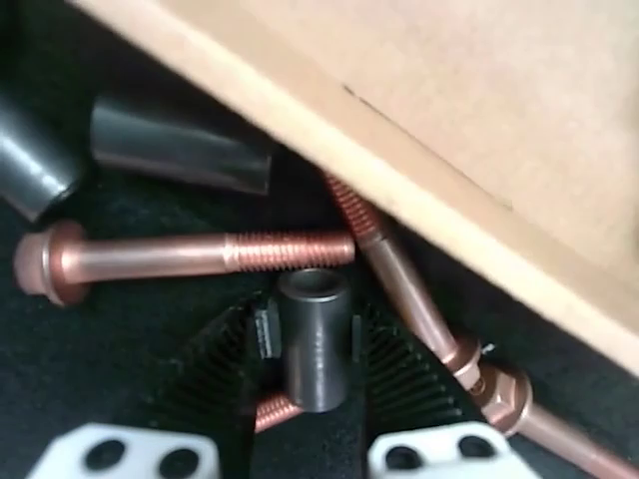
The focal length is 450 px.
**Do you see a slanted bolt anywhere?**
yes

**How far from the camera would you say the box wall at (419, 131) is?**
90 mm

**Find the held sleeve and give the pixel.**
(317, 344)

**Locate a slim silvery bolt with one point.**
slim silvery bolt not visible

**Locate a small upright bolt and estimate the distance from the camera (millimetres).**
not found

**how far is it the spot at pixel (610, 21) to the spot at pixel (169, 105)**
81 mm

